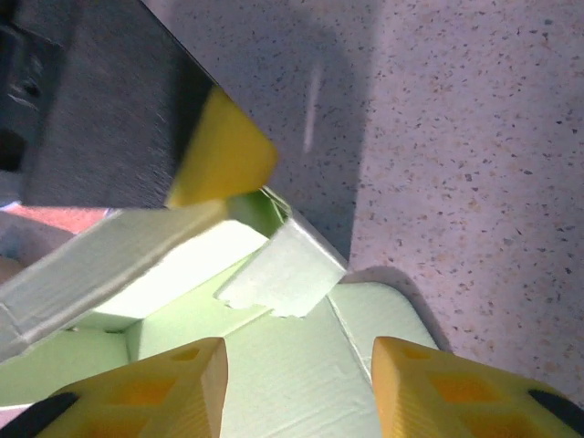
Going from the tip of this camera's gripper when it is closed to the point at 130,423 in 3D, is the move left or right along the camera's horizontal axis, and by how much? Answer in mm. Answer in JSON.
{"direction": "left", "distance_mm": 28}

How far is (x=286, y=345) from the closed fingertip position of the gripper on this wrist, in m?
0.116

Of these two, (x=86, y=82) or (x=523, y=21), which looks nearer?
(x=86, y=82)

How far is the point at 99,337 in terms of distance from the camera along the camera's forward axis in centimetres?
22.1

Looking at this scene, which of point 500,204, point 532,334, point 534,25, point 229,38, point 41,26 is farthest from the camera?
point 229,38

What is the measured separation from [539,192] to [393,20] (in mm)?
153

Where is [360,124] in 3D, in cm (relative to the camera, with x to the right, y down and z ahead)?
(4.4, -6.4, 23.1)

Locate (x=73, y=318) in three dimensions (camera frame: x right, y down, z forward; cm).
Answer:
(-8.4, 3.6, 13.5)

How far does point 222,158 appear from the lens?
100 mm

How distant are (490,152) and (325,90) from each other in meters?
0.115

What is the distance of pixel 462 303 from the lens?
0.585ft

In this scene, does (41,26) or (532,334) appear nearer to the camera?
(41,26)

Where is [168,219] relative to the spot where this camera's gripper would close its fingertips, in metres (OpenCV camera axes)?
(-0.046, -0.036, 0.034)

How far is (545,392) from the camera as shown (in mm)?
62

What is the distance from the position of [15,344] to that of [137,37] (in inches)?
5.00

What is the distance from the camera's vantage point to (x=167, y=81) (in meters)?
0.085

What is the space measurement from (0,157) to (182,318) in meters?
0.162

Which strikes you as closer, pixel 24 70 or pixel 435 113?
pixel 24 70

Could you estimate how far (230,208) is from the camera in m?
0.120

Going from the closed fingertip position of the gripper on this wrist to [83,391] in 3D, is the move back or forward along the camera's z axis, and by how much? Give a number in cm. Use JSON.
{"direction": "back", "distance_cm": 2.9}

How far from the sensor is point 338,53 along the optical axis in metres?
0.256

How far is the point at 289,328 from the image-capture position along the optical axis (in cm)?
20.6

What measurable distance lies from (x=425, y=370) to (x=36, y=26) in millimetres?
110

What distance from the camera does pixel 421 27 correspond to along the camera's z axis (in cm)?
23.7

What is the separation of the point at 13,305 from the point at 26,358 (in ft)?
0.148

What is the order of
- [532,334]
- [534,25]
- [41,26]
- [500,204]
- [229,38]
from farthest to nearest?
[229,38] > [534,25] > [500,204] > [532,334] > [41,26]

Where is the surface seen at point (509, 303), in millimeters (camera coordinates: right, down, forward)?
(104, 39, 171)
